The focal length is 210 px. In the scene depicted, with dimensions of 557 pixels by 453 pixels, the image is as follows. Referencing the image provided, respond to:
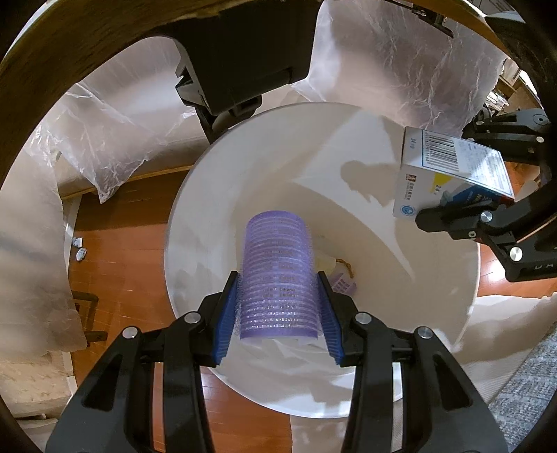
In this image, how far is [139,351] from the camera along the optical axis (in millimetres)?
53

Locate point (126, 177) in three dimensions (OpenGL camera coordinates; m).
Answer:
(-0.420, 0.140, -0.484)

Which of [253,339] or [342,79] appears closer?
[253,339]

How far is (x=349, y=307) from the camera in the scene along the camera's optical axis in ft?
0.269

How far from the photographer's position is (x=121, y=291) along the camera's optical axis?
0.806 metres

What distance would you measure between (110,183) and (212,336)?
0.609 m

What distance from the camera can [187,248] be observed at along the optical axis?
0.519 feet

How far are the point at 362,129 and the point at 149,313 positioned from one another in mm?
995

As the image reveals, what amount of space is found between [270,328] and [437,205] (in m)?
0.103

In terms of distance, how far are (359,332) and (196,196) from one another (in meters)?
0.148

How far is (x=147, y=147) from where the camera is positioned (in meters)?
0.467

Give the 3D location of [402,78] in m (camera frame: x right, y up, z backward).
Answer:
(0.257, 0.302, -0.298)

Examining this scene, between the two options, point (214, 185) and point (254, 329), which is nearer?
point (254, 329)

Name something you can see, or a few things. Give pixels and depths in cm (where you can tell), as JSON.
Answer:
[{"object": "white bin", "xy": [195, 194], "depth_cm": 16.0}, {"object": "little litter", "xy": [343, 278]}, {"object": "purple hair roller", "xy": [278, 275], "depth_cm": 9.3}]

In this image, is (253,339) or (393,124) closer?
(253,339)

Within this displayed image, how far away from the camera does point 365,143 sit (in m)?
0.196

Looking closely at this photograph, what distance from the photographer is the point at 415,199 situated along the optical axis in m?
0.098

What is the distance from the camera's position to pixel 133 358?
48mm
